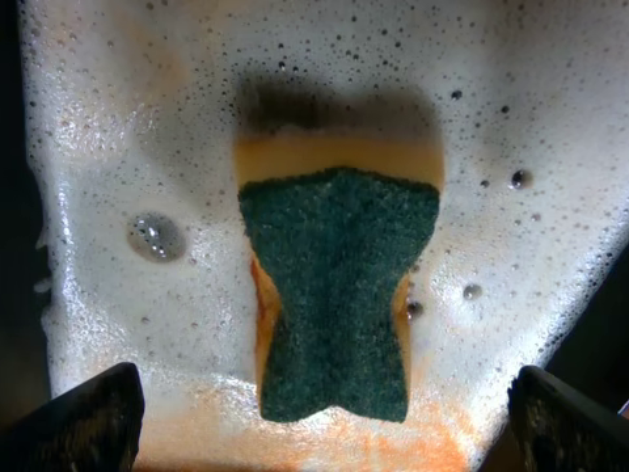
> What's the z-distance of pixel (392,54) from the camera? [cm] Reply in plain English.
It's 10.7 centimetres away.
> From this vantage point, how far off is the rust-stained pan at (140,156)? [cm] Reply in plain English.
Approximately 12.1 centimetres.
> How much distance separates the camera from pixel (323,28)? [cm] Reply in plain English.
It's 10.4 centimetres away.
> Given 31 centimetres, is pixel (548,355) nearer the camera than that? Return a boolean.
True
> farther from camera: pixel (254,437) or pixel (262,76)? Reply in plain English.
Pixel (254,437) is deeper.
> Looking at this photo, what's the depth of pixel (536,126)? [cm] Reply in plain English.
Somewhere near 11.7 centimetres.
